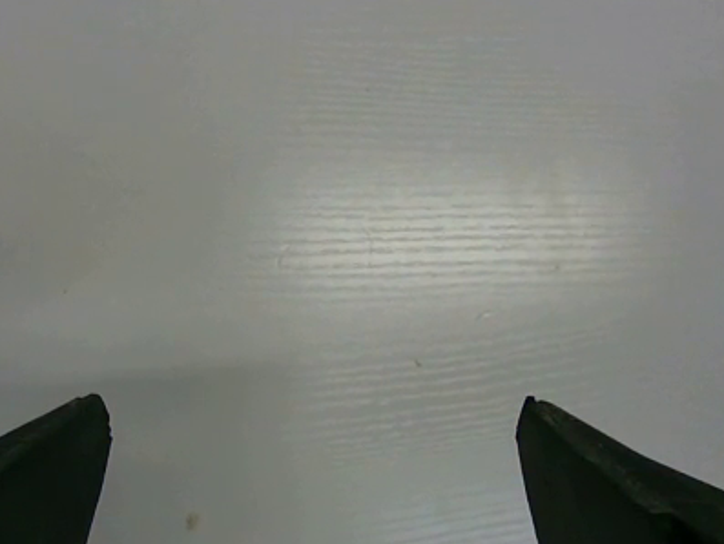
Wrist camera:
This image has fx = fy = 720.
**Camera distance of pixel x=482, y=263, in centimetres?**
29.2

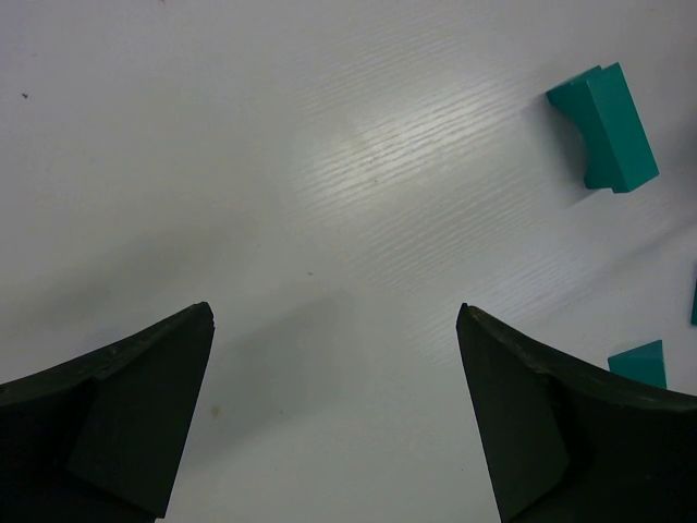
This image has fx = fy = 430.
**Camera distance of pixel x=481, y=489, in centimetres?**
31.2

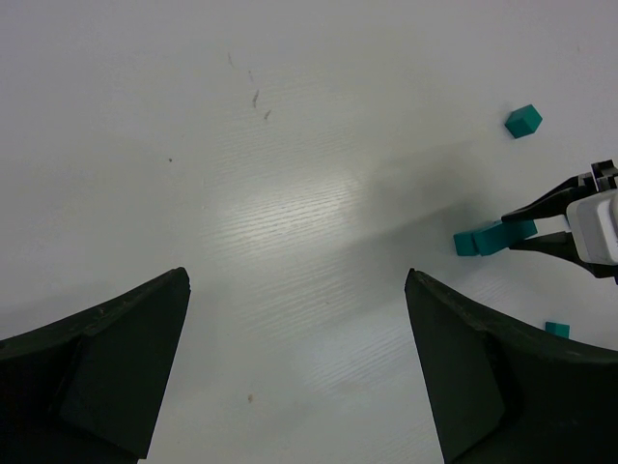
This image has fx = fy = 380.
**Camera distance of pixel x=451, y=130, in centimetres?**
42.3

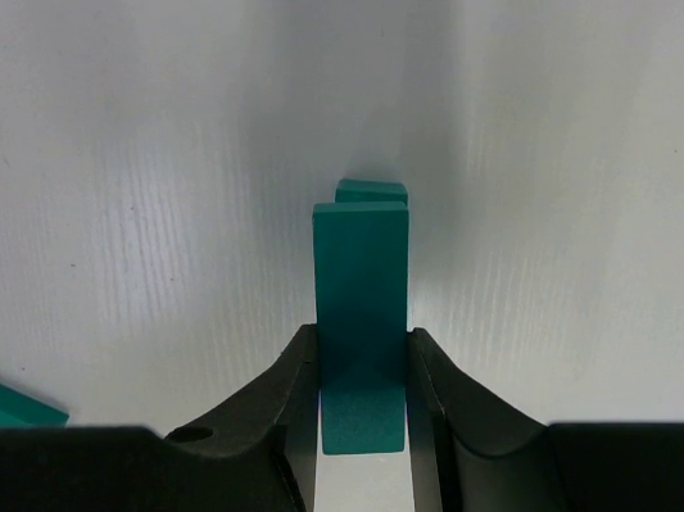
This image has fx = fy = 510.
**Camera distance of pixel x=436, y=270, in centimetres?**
20.1

